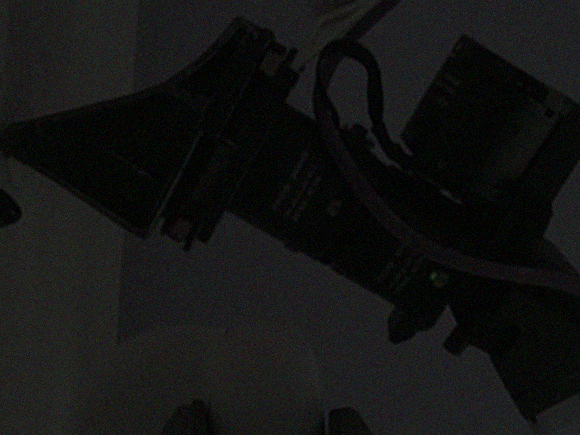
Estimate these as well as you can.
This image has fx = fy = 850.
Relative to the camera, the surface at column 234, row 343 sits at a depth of 6 inches.
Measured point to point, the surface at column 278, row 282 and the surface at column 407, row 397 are 7 inches apart.
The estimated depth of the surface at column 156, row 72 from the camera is 33 inches.
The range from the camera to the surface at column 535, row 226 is 14 inches.
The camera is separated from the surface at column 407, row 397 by 33 inches.
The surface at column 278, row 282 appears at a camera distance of 33 inches.
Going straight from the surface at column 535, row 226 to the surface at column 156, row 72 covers 22 inches.
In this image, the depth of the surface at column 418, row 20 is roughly 33 inches.
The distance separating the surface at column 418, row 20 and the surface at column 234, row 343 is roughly 29 inches.
